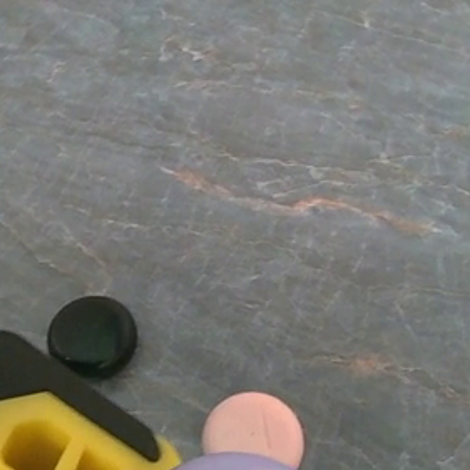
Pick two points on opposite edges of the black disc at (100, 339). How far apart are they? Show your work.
Real size ≈ 4.8 cm
Endpoints: (60, 311), (130, 360)
Apparent size = √((130 - 60)² + (360 - 311)²) = 85 px
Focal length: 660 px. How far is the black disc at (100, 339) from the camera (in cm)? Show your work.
Distance from the camera = focal length · real size / apparent size = 660 · 4.8 / 85 = 37.3 cm
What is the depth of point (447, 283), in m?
0.38
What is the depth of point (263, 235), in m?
0.41
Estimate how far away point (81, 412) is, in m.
0.12
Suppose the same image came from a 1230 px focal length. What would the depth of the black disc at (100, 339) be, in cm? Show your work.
Distance from the camera = focal length · real size / apparent size = 1230 · 4.8 / 85 = 69.5 cm
